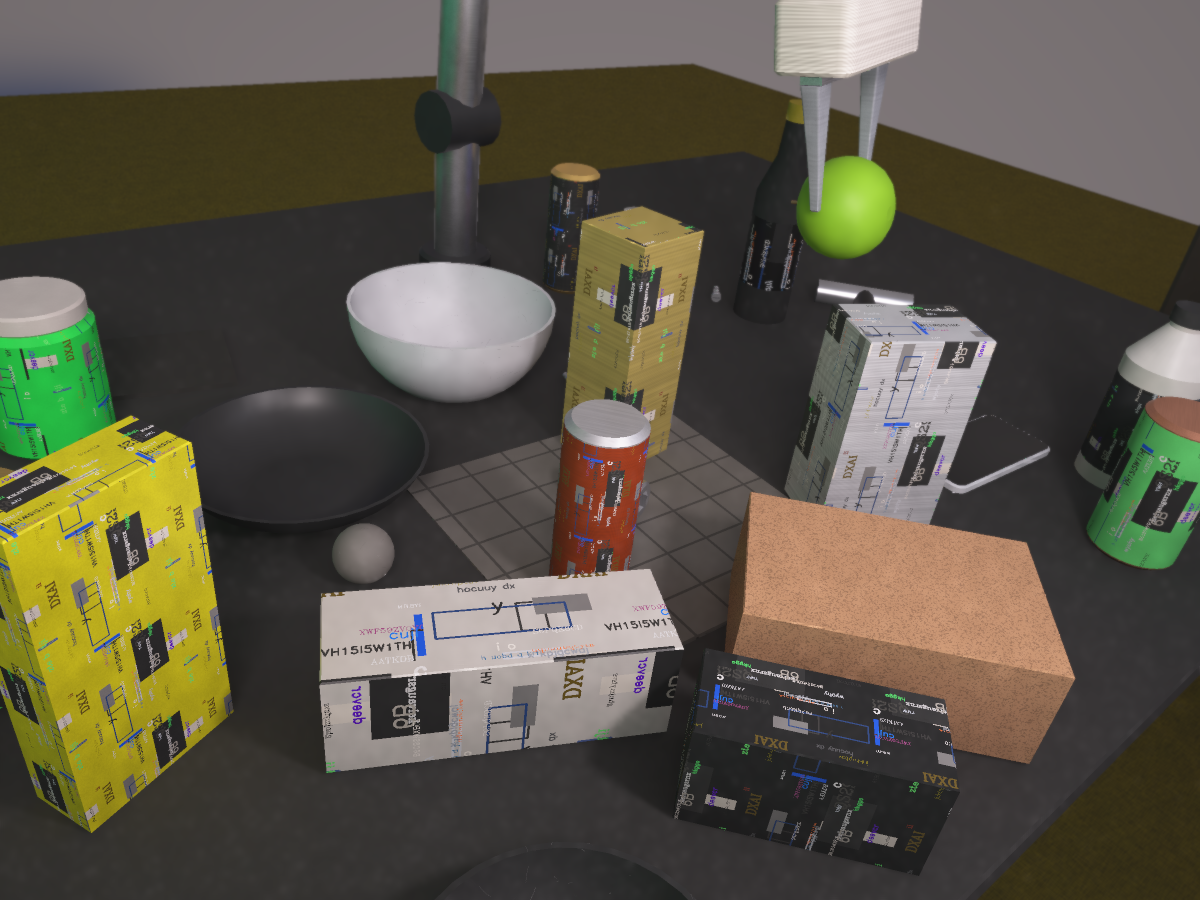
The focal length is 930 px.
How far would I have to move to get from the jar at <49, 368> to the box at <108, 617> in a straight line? 12.6 inches
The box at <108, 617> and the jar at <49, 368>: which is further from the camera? the jar
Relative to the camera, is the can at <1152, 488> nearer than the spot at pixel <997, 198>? yep
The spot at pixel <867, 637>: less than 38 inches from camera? yep
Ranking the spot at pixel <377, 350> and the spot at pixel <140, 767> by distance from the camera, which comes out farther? the spot at pixel <377, 350>
